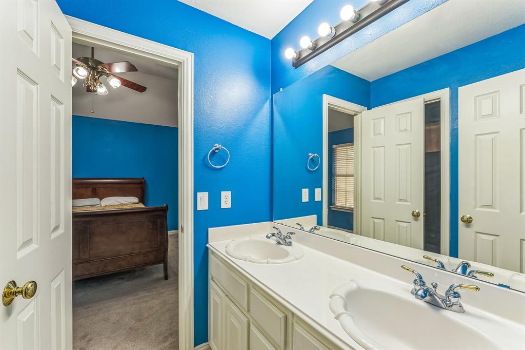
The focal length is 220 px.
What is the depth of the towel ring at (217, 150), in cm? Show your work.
Edge pixels: (218, 144), (218, 169)
True size ≈ 17.9 cm
Size in pixels = 169 − 144 = 25 px
Depth = focal length × true size ÷ size in pixels = 220 × 17.9 ÷ 25 = 157.5 cm
